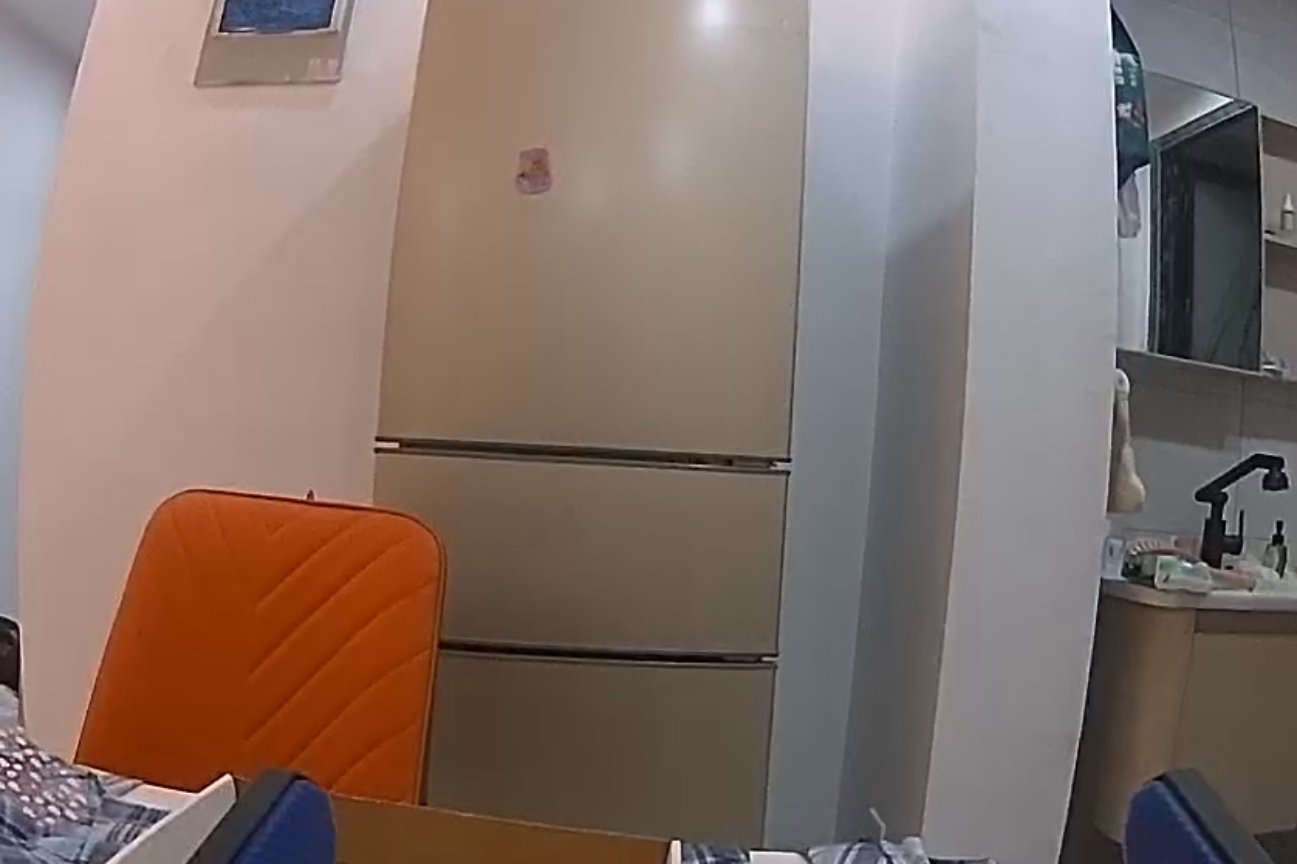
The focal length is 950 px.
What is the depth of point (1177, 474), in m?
1.817
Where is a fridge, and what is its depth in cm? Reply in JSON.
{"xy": [598, 198], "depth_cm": 115.9}
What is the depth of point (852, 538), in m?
1.765
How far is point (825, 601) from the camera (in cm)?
176.4
